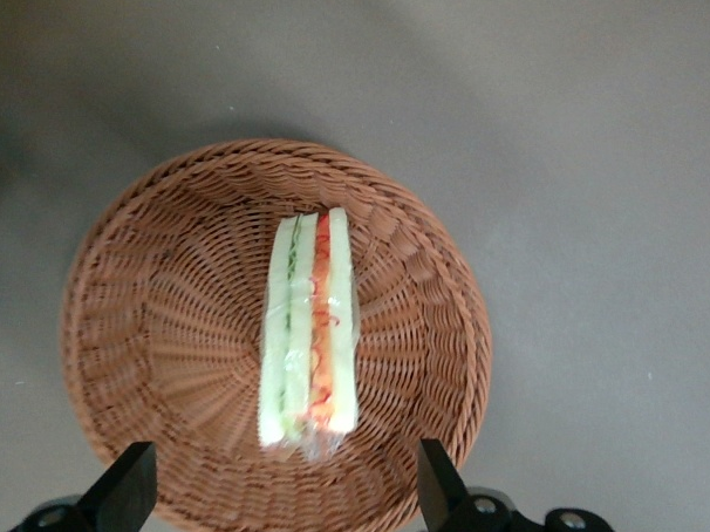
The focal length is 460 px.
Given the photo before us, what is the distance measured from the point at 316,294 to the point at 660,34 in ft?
0.95

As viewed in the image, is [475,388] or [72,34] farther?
[72,34]

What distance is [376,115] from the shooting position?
1.067 feet

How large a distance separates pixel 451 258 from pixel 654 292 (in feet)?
0.55

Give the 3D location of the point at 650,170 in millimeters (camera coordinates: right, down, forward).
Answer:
(209, -68, 321)

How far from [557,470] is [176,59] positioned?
42.5cm

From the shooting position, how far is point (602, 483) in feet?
1.17

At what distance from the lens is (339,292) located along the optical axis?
10.11 inches

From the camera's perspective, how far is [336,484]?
0.34 metres

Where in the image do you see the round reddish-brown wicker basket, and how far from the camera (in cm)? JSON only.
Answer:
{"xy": [149, 332], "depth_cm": 33.2}

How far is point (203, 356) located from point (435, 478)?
257mm

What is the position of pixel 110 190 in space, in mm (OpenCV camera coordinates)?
(-185, -57, 341)

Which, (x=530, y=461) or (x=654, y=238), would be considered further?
(x=530, y=461)

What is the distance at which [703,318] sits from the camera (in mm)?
333

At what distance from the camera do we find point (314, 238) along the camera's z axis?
0.28m

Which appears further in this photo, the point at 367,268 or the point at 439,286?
the point at 367,268

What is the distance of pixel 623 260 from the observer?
331mm

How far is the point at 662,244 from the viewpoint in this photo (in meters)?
0.33
